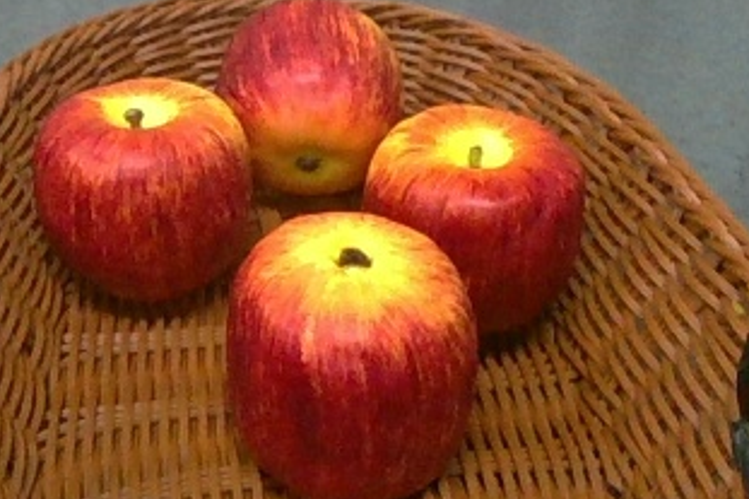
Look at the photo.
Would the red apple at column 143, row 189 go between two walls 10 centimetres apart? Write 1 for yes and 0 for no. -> 1
